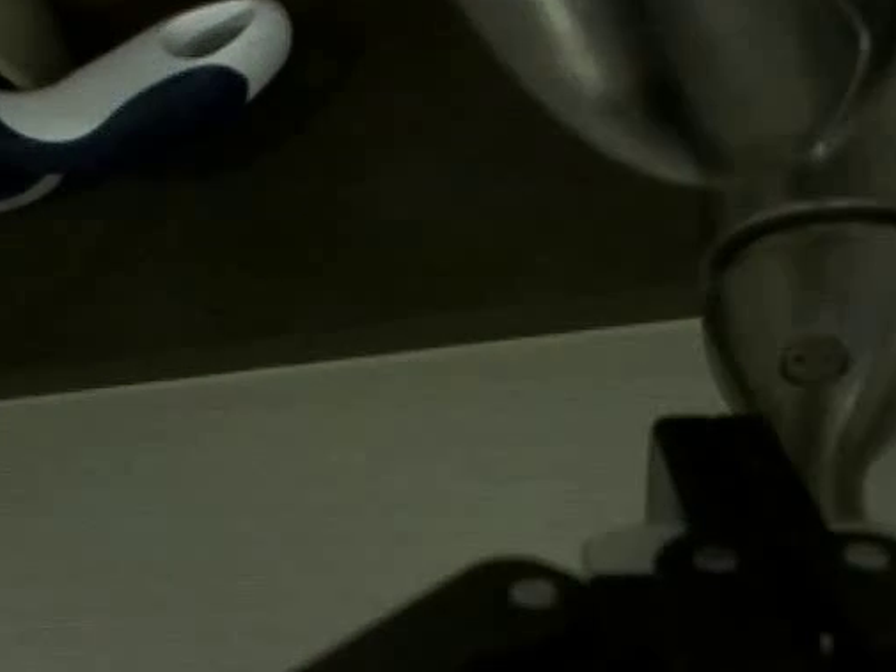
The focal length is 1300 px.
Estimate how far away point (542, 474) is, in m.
0.37
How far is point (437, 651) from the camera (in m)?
0.11
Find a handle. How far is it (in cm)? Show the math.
Position in the image: (160, 89)
Endpoints: (103, 55), (134, 155)
Size in pixels = sqrt((134 - 103)^2 + (155 - 55)^2) = 105 px
Real size: about 2.9 cm
Distance from the camera = focal length * real size / size in pixels = 1300 * 2.9 / 105 = 35.9 cm
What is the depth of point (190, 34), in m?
0.37
